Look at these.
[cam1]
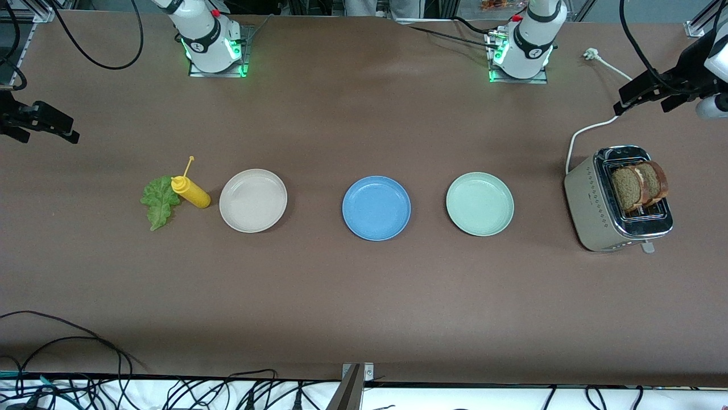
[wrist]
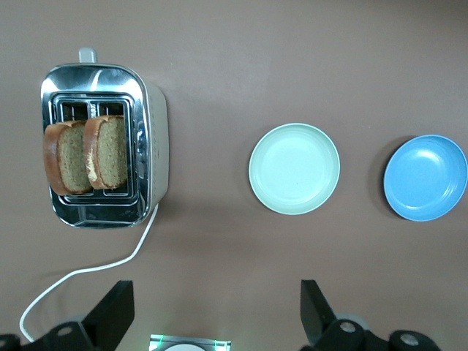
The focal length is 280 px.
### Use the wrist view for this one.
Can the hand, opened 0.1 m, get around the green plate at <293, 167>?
No.

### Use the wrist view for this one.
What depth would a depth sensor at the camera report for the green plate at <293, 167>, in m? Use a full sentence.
The depth at the green plate at <293, 167> is 0.625 m.

